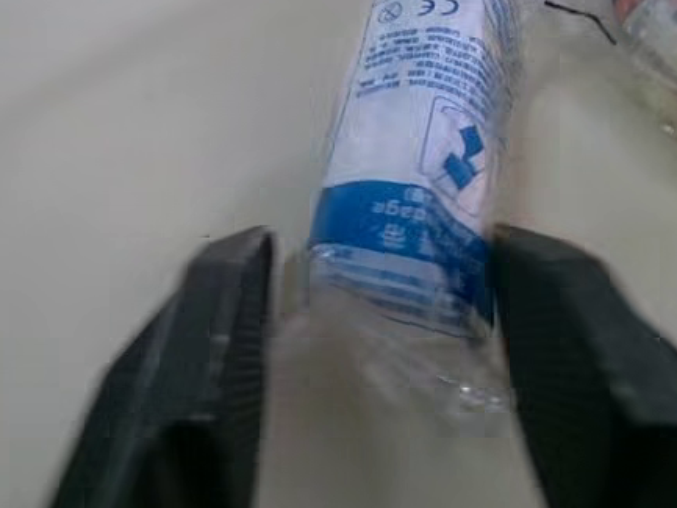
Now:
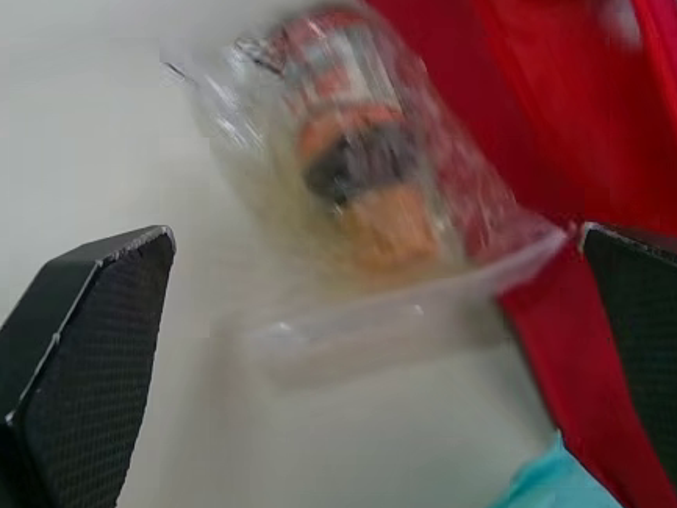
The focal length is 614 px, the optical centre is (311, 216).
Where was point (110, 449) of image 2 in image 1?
on the gripper
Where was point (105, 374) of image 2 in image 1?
on the gripper
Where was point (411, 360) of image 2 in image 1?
out of view
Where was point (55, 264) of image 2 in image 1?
on the gripper
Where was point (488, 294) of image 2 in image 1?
out of view
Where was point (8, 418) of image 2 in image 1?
on the gripper
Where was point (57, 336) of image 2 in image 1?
on the gripper
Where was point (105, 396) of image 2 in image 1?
on the gripper
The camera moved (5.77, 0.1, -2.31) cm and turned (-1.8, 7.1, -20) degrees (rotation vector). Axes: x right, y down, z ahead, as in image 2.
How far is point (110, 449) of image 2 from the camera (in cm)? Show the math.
Same point in image 1: it moves with the camera, so can't triangulate
Depth by eye ≈ 7.2 cm
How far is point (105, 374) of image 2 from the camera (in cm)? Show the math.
Same point in image 1: it moves with the camera, so can't triangulate
Depth by eye ≈ 7.2 cm
